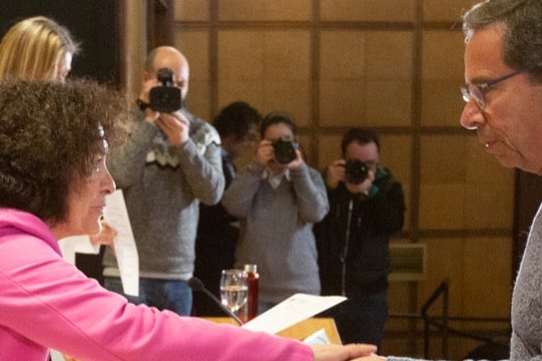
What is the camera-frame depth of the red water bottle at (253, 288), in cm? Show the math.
Opposite edges: (251, 263), (253, 319)
Physical span across the line of sight ≈ 16.6 cm
Span in pixels = √((253 - 251)² + (319 - 263)²) = 56 px
Focal length ≈ 1190 px
Distance = focal length · physical span / span in pixels = 1190 · 16.6 / 56 = 352.8 cm
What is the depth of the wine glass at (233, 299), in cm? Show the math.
Opposite edges: (240, 269), (240, 324)
Physical span across the line of sight ≈ 15.0 cm
Span in pixels = 324 - 269 = 55 px
Distance = focal length · physical span / span in pixels = 1190 · 15.0 / 55 = 324.5 cm
